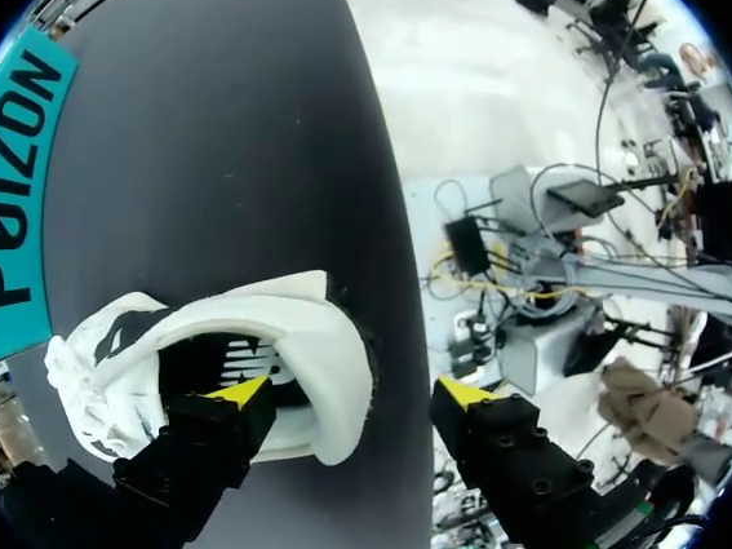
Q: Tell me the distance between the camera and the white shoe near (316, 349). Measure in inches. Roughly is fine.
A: 4 in
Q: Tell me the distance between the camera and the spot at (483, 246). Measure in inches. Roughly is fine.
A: 35 in
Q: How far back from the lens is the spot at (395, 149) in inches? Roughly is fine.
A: 38 in
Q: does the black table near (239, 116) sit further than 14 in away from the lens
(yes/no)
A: No
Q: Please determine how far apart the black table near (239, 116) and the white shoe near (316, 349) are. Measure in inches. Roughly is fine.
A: 7 in
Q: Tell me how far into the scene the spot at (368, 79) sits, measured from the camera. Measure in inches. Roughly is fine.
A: 7 in
